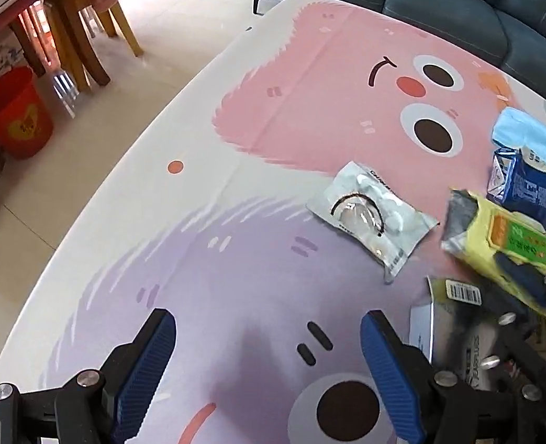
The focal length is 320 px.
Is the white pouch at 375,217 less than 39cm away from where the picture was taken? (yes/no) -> yes
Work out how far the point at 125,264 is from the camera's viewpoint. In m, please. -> 0.197m
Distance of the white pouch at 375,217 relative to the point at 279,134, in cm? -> 9.8cm
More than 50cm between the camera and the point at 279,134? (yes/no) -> no
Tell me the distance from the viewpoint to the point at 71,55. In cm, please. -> 104.8cm
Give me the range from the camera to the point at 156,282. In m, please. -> 0.193m
